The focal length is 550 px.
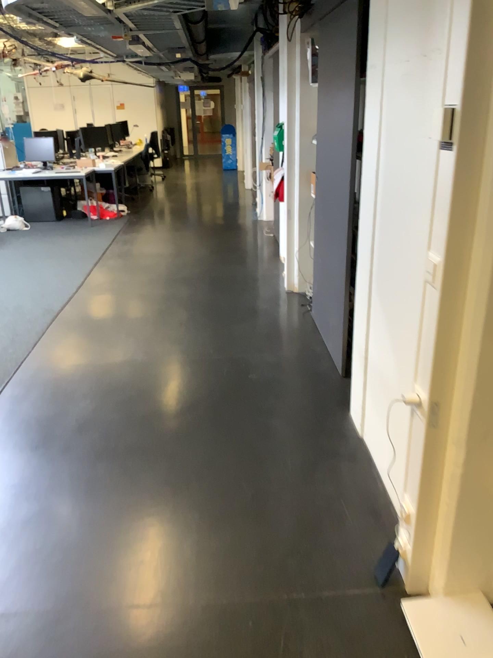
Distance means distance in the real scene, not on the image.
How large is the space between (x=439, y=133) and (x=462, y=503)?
1.07m

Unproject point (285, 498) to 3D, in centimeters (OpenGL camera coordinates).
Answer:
(17, -74, -230)

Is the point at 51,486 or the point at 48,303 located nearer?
the point at 51,486

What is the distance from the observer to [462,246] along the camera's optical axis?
4.58ft

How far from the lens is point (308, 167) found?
4.32 m

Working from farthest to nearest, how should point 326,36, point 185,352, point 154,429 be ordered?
point 185,352, point 326,36, point 154,429

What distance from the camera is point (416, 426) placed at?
1.69 metres

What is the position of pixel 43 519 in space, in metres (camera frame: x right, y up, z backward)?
(-0.81, -0.80, -2.22)

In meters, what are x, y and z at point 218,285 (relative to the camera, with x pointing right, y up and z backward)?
(-0.25, 0.33, -4.98)

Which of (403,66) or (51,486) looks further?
(51,486)

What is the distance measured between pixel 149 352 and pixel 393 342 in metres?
1.97

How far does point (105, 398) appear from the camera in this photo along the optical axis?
10.3ft

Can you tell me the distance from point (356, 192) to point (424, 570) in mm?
1773

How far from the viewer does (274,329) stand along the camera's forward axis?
158 inches

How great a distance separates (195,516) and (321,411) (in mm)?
999

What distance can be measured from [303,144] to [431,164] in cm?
281

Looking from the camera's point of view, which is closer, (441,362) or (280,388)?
(441,362)

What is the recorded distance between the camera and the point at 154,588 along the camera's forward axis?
1.89 m

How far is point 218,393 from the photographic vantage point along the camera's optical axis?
3.16 meters

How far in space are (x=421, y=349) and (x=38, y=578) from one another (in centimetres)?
153

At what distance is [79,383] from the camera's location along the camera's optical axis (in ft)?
10.8

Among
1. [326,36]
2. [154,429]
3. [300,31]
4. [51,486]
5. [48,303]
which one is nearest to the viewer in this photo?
[51,486]

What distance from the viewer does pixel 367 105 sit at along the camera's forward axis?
2221 mm
